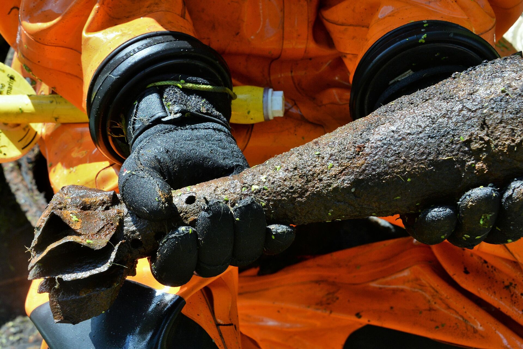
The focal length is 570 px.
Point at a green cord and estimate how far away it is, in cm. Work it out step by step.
Pixel: (195, 87)
Edge pixels: (147, 85), (235, 93)
Span in pixels = √((235 - 147)² + (93 - 85)²) = 88 px
Actual span ≈ 8.0 cm
Distance from the camera = focal length · actual span / span in pixels = 570 · 8.0 / 88 = 51.8 cm
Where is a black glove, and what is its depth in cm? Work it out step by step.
Pixel: (185, 161)
Edge pixels: (156, 87), (222, 271)
Span in pixels = √((222 - 156)² + (271 - 87)²) = 195 px
Actual span ≈ 15.9 cm
Distance from the camera = focal length · actual span / span in pixels = 570 · 15.9 / 195 = 46.5 cm
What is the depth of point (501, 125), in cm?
40.2
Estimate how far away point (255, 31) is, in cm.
58.9
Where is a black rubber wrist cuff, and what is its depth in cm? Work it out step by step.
Pixel: (141, 74)
Edge pixels: (89, 120), (198, 41)
Span in pixels = √((198 - 89)² + (120 - 41)²) = 135 px
Actual span ≈ 12.3 cm
Distance from the camera = focal length · actual span / span in pixels = 570 · 12.3 / 135 = 51.9 cm
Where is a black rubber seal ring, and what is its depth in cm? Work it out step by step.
Pixel: (414, 60)
Edge pixels: (351, 90), (477, 35)
Span in pixels = √((477 - 351)² + (90 - 35)²) = 137 px
Actual span ≈ 12.1 cm
Distance from the camera = focal length · actual span / span in pixels = 570 · 12.1 / 137 = 50.3 cm
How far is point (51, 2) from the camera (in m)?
0.56
